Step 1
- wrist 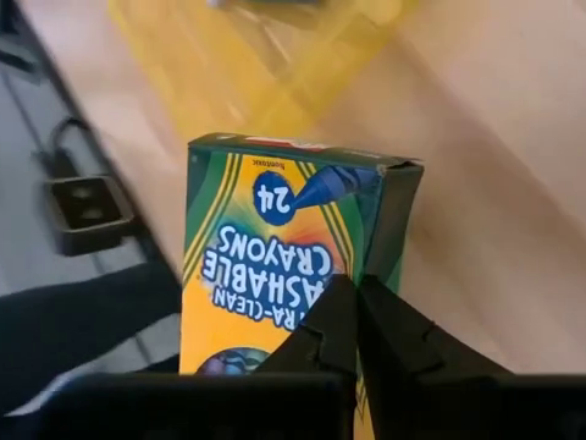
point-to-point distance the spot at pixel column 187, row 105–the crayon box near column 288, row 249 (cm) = 16.4
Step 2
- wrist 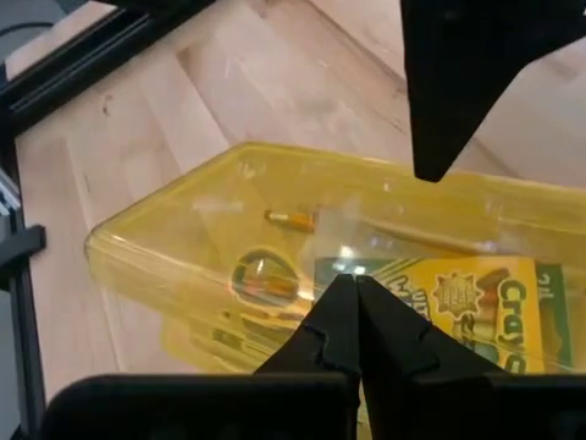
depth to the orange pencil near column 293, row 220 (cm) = 27.7
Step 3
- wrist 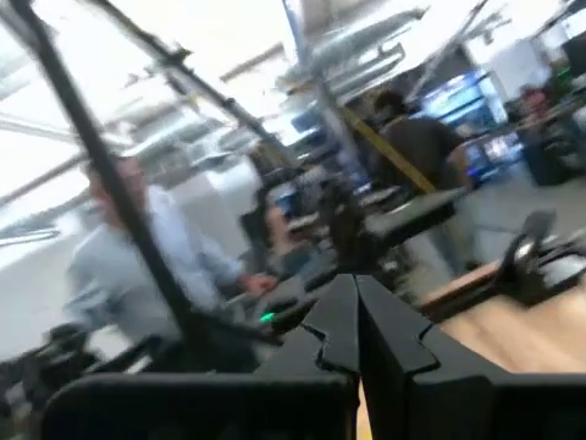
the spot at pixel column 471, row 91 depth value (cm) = 497.7
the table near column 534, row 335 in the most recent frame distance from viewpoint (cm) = 54.6
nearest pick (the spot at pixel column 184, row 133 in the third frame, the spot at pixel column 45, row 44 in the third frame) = spot at pixel column 45, row 44 in the third frame
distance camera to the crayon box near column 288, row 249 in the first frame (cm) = 11.2
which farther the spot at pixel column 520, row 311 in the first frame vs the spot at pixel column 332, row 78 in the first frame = spot at pixel column 332, row 78 in the first frame
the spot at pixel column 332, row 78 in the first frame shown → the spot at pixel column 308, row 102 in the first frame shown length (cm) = 1.6
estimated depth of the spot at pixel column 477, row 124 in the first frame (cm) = 14.1
